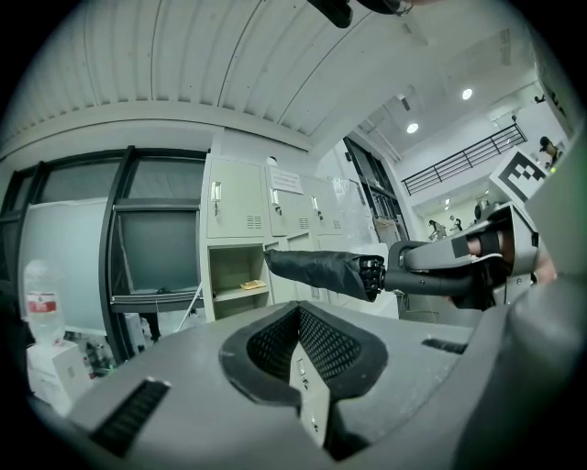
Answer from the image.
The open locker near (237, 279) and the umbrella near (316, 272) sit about 83.9 cm from each other.
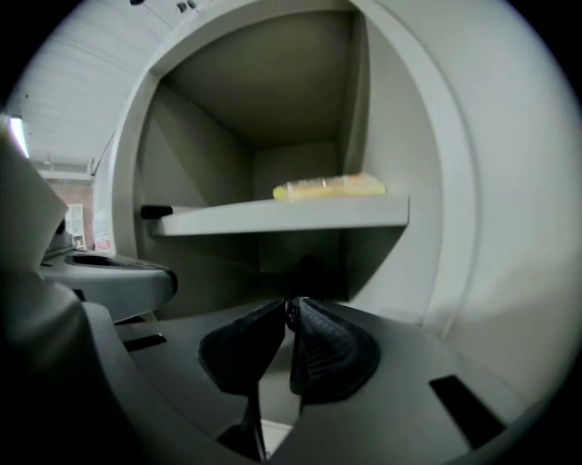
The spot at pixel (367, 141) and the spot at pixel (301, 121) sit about 24.1 cm from each other.
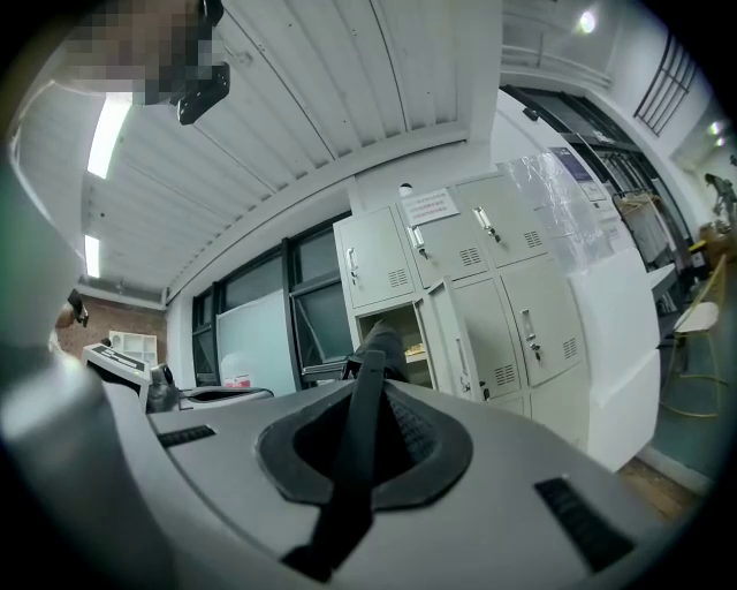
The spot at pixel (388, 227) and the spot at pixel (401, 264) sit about 18.3 cm from each other.
